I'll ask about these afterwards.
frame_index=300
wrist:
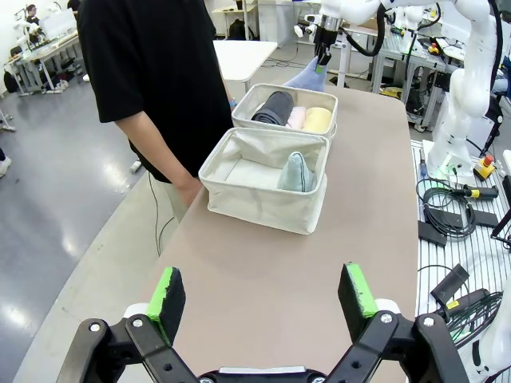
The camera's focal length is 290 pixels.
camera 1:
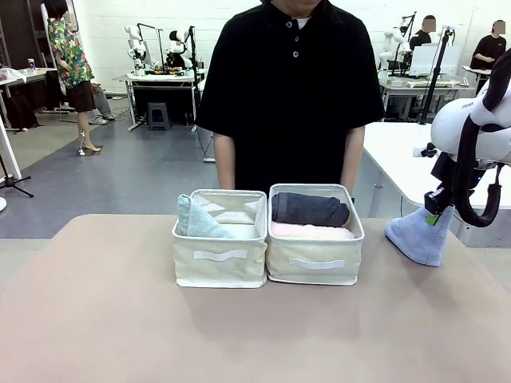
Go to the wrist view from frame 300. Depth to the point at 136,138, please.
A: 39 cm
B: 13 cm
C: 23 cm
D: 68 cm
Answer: D: 68 cm
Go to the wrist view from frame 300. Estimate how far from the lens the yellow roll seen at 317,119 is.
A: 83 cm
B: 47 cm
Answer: A: 83 cm
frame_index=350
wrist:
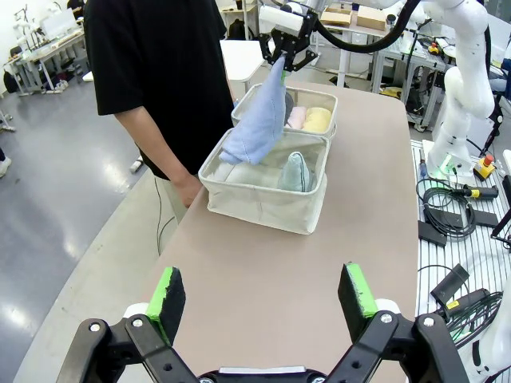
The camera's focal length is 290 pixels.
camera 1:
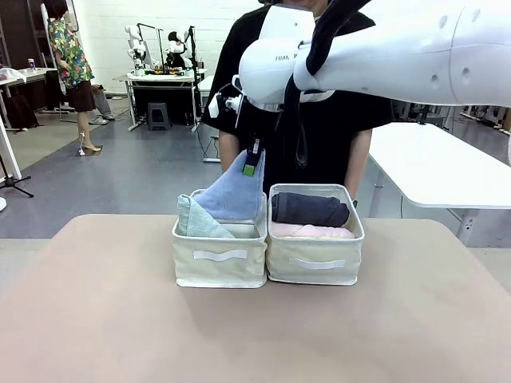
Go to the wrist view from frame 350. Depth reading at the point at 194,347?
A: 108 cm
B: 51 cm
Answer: B: 51 cm
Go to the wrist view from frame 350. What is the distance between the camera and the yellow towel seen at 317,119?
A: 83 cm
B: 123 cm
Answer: A: 83 cm
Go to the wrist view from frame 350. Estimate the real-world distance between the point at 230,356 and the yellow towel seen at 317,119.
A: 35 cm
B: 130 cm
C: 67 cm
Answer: C: 67 cm
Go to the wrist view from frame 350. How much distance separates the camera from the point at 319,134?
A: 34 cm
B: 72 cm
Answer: B: 72 cm
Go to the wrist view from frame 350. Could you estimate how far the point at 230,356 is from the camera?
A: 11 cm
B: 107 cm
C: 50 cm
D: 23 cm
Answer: C: 50 cm
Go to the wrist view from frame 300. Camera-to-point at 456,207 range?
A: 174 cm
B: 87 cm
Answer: B: 87 cm
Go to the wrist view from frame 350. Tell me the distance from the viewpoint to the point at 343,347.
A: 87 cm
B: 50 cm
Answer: B: 50 cm
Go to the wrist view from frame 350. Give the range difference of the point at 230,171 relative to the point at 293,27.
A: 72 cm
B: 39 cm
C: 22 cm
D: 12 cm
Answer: B: 39 cm
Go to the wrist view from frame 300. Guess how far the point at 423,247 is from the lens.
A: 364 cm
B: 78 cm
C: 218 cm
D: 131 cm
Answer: B: 78 cm
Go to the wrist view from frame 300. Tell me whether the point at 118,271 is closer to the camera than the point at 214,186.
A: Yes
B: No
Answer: B: No
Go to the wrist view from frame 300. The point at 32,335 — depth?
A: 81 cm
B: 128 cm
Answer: B: 128 cm
